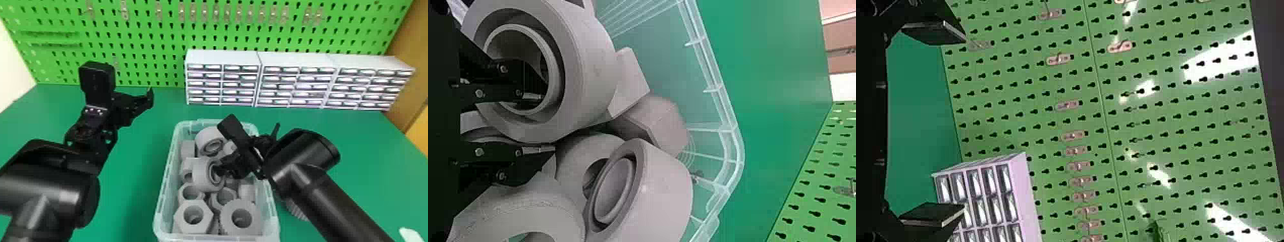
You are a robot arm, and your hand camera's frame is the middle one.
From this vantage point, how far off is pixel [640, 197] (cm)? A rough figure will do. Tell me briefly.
Measured from the camera, pixel [640, 197] is 15 cm away.
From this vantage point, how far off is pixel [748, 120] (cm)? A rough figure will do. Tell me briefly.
Measured from the camera, pixel [748, 120] is 51 cm away.
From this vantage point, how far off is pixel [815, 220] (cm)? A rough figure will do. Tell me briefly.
Measured from the camera, pixel [815, 220] is 57 cm away.
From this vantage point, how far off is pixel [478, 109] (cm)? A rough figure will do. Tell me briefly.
Measured from the camera, pixel [478, 109] is 16 cm away.
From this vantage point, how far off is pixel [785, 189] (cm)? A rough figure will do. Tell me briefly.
Measured from the camera, pixel [785, 189] is 64 cm away.
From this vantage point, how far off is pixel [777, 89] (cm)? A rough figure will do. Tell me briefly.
Measured from the camera, pixel [777, 89] is 60 cm away.
